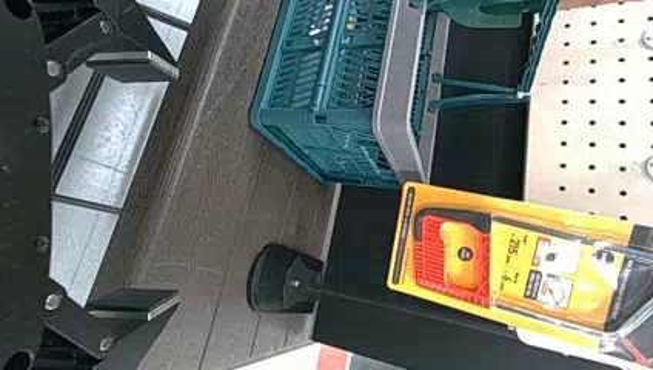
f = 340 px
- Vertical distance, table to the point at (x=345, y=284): 0.039 m
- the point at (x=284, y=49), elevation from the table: 0.019 m
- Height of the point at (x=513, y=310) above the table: 0.251 m
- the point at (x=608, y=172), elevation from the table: 0.352 m
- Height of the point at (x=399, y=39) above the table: 0.137 m
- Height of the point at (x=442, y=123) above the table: 0.155 m
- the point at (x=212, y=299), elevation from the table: 0.000 m
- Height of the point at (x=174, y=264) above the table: 0.000 m
